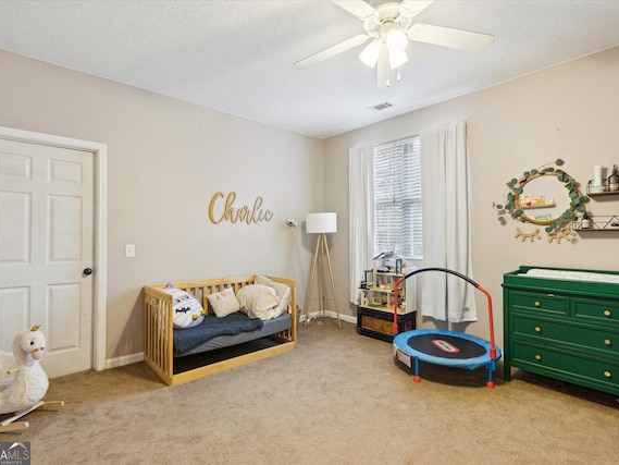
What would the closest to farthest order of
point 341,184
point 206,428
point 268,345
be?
point 206,428, point 268,345, point 341,184

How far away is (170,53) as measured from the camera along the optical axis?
8.69 feet

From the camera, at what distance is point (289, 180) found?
182 inches

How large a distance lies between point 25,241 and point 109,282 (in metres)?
0.72

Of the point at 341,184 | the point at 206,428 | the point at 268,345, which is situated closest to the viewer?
the point at 206,428

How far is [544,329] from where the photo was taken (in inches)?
102

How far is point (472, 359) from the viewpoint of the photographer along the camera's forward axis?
267 cm

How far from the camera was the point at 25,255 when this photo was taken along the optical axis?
8.97 ft

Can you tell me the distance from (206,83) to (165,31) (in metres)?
0.81

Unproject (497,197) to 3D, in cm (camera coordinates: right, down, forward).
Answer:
(186, -34, 326)

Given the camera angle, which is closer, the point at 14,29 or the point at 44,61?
the point at 14,29

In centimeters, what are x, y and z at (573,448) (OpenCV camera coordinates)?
(153, 125, 190)

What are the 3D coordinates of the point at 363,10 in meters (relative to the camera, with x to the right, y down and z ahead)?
(0.29, -1.19, 1.76)

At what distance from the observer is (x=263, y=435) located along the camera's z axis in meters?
2.06

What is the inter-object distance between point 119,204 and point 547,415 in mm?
3873

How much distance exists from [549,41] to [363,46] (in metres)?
1.41

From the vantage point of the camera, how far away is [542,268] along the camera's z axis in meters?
2.93

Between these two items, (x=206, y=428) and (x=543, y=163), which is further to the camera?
(x=543, y=163)

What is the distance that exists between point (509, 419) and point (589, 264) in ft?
4.86

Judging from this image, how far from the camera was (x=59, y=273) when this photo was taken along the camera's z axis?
2893 millimetres

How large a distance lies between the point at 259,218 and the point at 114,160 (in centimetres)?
172

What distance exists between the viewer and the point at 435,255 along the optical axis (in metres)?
3.63
